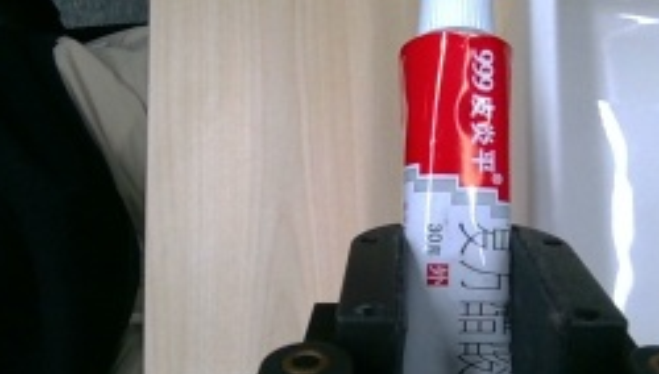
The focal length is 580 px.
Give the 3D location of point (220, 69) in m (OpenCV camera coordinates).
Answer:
(-0.056, -0.061, 0.316)

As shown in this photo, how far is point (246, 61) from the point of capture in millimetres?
315

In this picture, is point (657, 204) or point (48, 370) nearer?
point (657, 204)

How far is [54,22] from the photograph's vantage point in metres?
0.58

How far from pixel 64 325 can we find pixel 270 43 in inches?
7.70

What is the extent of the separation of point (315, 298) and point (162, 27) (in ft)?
0.55

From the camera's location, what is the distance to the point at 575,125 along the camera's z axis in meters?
0.28

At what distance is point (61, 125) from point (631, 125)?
338 millimetres

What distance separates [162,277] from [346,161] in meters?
0.11

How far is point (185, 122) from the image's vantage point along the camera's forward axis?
31.1cm

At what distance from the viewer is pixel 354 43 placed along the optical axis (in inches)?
12.20

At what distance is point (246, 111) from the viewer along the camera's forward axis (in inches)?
12.13

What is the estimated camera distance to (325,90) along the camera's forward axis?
0.30 m

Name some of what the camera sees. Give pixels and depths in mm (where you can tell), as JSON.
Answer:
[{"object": "tube", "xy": [454, 177]}, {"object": "pale wooden table", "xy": [275, 111], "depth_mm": 306}]

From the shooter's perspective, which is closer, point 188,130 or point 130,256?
point 188,130

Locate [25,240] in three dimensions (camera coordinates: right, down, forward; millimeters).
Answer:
(-165, 30, 332)

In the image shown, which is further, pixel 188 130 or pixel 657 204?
pixel 188 130

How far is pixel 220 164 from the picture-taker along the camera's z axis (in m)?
0.30
